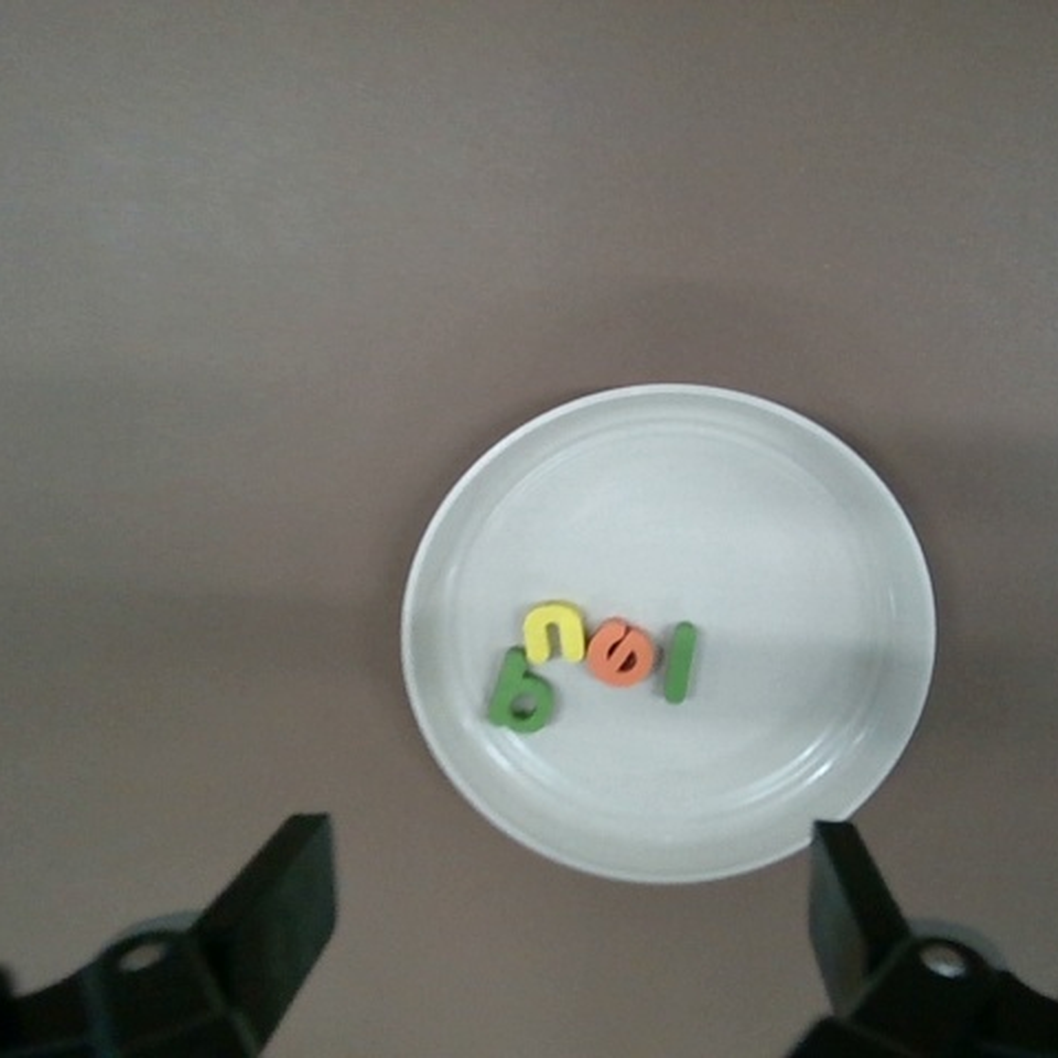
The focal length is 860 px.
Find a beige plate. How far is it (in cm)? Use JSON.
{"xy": [763, 552], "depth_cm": 32.9}
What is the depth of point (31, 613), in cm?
34.6
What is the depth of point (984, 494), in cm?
32.6
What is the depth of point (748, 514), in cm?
32.6
